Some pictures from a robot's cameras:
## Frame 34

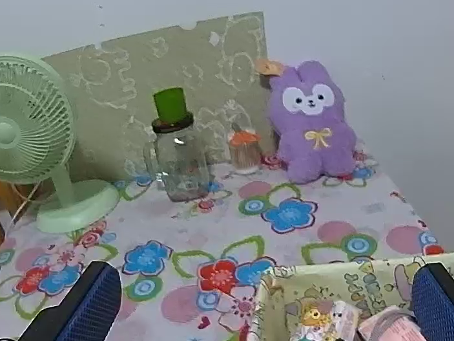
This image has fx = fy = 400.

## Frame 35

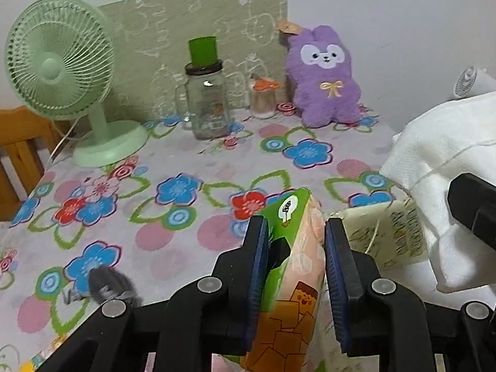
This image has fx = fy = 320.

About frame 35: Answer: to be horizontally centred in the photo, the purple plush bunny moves left.
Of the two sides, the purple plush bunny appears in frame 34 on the right.
